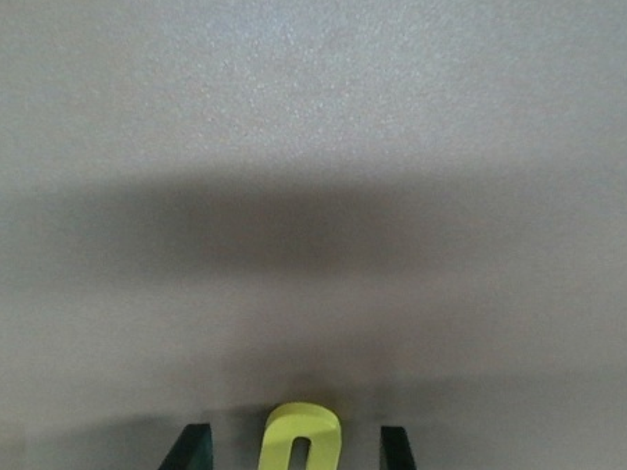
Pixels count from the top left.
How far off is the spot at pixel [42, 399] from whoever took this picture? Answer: 0.162 m
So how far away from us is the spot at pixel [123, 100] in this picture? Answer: 0.148 m
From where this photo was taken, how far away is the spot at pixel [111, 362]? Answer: 0.160 m
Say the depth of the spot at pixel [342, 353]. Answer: 0.158 m
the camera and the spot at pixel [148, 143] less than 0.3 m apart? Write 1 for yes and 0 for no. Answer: 1
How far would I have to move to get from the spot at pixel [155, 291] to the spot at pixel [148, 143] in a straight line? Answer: 0.042 m
